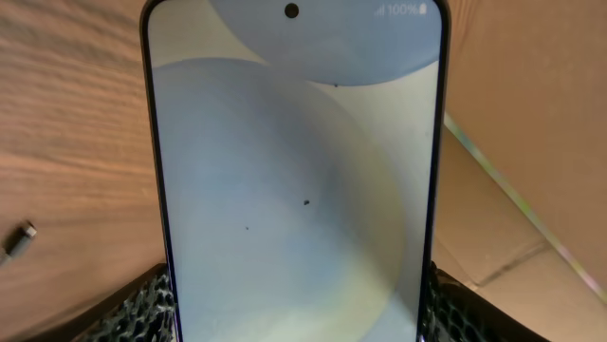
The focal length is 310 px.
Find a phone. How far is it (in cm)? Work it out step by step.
Pixel: (296, 85)
Opposite edges: (156, 170), (436, 170)
Size in pixels = 436 - 156 = 280 px
Real size: about 7.3 cm
Depth = focal length * real size / size in pixels = 310 * 7.3 / 280 = 8.1 cm
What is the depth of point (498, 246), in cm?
83.0
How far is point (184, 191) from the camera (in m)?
0.082
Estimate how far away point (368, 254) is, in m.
0.085
